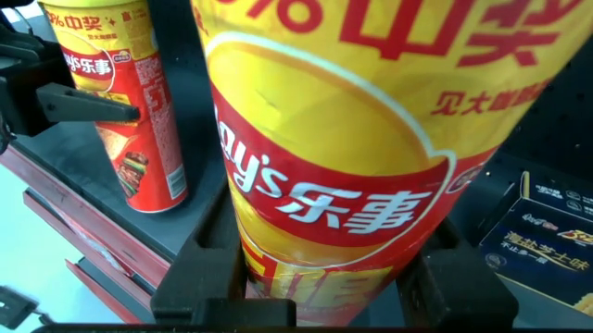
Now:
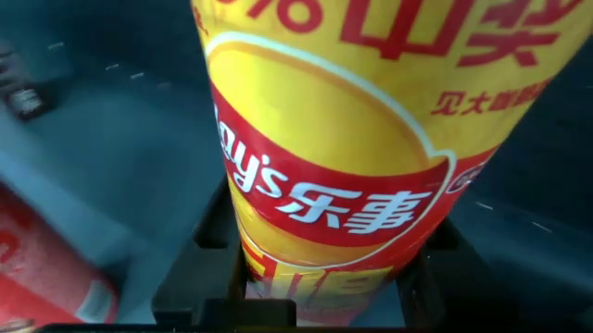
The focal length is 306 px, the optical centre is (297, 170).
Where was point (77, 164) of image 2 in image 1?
hidden
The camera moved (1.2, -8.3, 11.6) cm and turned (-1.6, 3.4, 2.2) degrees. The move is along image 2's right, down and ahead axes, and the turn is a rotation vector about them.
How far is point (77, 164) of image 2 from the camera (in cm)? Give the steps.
Match in image 1: hidden, so can't triangulate
Depth ≈ 37.7 cm
